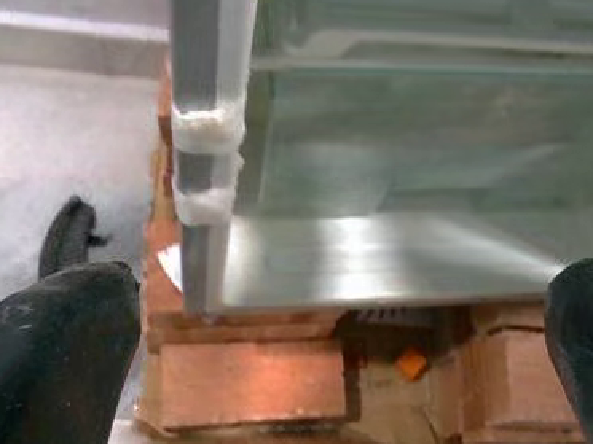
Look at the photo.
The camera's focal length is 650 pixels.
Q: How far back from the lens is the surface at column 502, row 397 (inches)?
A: Around 24.5 in.
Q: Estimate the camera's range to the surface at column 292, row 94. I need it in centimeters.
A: Around 41.5 cm.
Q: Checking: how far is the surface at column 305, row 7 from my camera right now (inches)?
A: Around 15.0 in.
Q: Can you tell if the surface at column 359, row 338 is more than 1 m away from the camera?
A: No.
